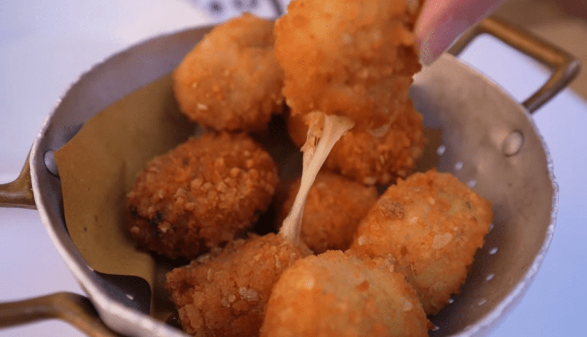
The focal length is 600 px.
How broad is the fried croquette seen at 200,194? Close to 33 mm.
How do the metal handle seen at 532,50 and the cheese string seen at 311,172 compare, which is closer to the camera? The cheese string is the nearer one.
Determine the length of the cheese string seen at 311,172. It comes to about 38 mm.
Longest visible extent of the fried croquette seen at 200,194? Maybe 50 mm.
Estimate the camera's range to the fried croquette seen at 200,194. That's 187 mm.
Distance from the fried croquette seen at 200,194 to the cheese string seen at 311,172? Approximately 39 mm.
